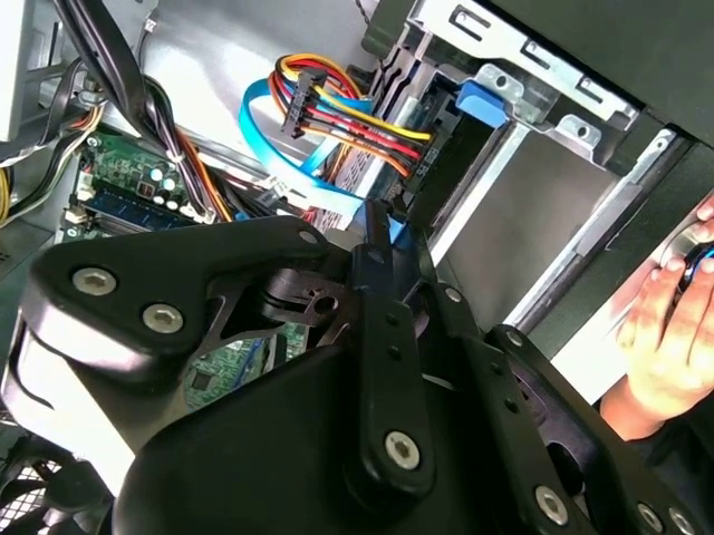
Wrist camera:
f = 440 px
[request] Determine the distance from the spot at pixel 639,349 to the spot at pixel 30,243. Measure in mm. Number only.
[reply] 493
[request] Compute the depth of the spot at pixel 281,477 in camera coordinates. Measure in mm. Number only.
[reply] 61
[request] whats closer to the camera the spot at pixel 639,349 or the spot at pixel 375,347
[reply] spot at pixel 375,347
